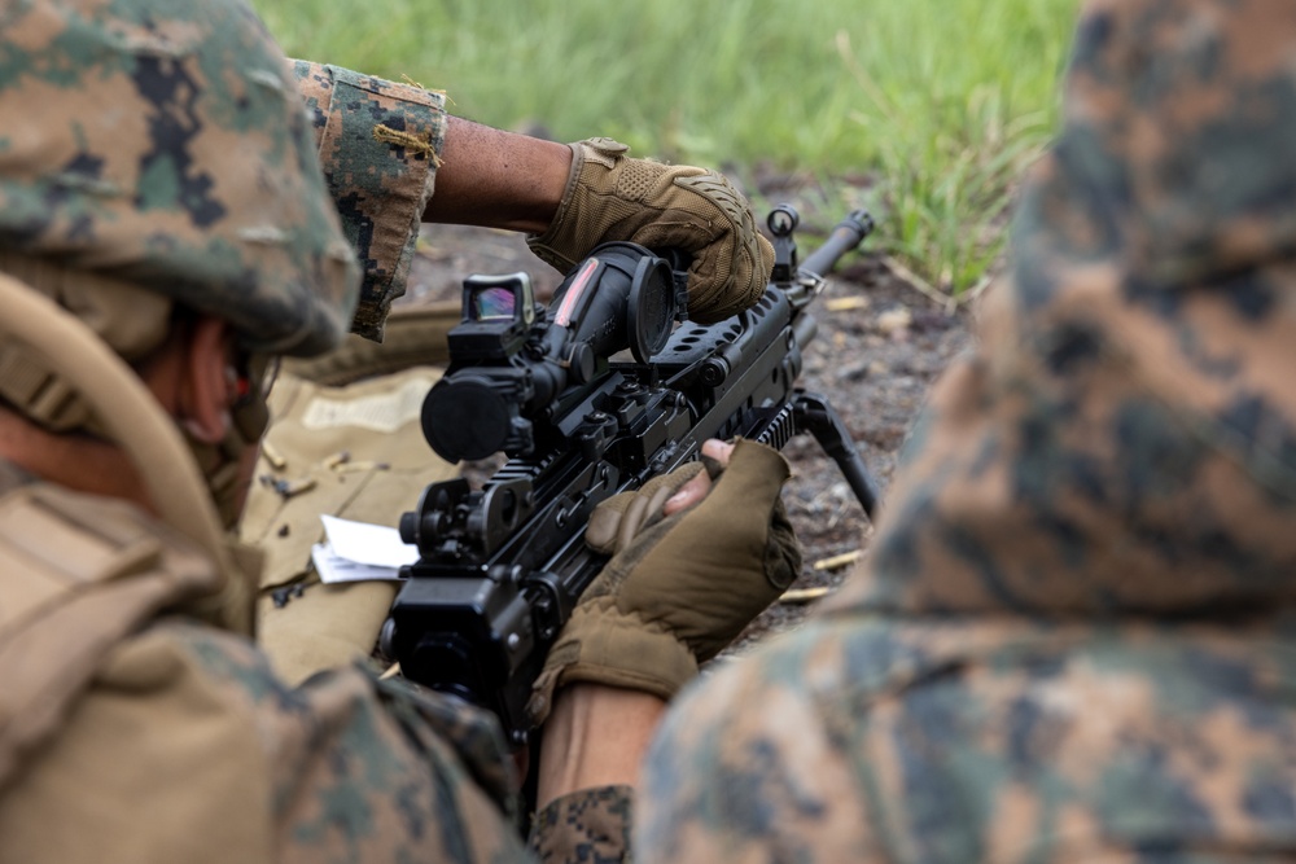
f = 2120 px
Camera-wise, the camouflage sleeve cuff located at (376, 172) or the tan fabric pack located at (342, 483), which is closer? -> The camouflage sleeve cuff, it seems.
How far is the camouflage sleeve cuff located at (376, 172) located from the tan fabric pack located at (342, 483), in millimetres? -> ~507 mm
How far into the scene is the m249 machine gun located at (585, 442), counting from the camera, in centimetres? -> Its depth is about 157.8 cm.
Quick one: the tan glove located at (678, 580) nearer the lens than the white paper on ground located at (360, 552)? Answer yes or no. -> Yes.
